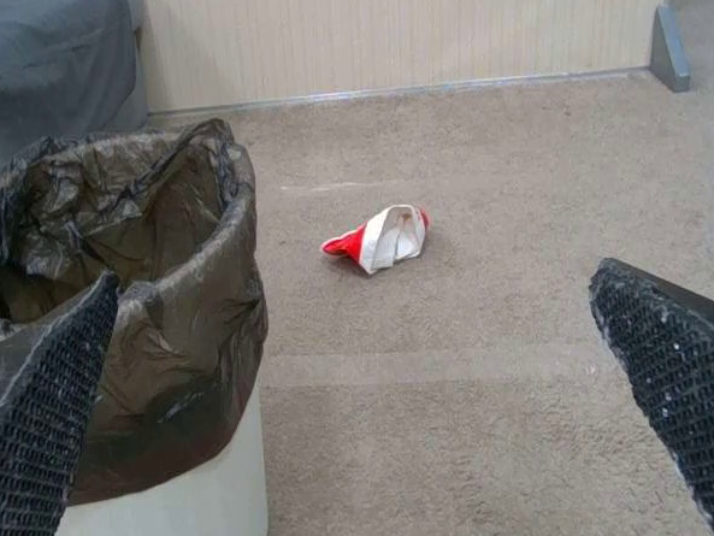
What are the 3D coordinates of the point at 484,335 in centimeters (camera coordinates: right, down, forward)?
(16.5, 6.6, 78.3)

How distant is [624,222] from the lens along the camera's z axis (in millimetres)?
954

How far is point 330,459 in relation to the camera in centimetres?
63.7

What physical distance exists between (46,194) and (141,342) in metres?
0.244

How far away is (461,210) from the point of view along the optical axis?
1042 mm

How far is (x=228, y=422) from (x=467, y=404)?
1.113 feet

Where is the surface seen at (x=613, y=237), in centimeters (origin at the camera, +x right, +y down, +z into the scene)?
(39.0, -3.5, 92.8)

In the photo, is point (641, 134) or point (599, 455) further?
point (641, 134)

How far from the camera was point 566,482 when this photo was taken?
597mm

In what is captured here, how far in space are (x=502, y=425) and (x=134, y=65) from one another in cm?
101.4

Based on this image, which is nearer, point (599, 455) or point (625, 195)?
point (599, 455)

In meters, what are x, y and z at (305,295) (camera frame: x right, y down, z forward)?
(-0.078, 0.031, 0.880)

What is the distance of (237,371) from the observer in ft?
1.418

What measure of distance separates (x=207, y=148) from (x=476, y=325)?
42.9 cm

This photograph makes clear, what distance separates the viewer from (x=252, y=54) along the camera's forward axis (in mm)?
1485

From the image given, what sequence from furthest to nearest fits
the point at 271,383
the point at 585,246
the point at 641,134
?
the point at 641,134, the point at 585,246, the point at 271,383

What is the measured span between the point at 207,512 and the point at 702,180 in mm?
943

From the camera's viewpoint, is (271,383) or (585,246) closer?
(271,383)

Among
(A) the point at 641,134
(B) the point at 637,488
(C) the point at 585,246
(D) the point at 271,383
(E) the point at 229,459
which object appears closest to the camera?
(E) the point at 229,459

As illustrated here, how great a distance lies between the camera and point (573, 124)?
1253mm

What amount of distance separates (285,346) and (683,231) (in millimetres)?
609

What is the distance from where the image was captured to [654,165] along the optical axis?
3.570ft

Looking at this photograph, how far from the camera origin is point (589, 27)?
1457 millimetres
